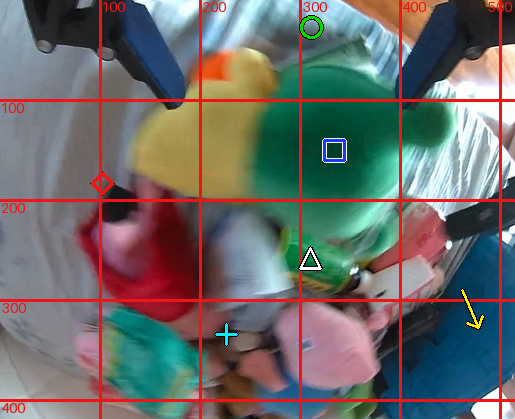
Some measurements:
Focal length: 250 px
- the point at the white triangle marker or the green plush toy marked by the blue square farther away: point at the white triangle marker
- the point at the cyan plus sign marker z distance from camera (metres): 0.249
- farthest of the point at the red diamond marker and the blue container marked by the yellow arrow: blue container marked by the yellow arrow
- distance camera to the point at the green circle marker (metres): 0.174
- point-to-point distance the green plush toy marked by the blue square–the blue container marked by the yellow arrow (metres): 0.519
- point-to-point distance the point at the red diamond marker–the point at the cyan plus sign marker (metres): 0.196
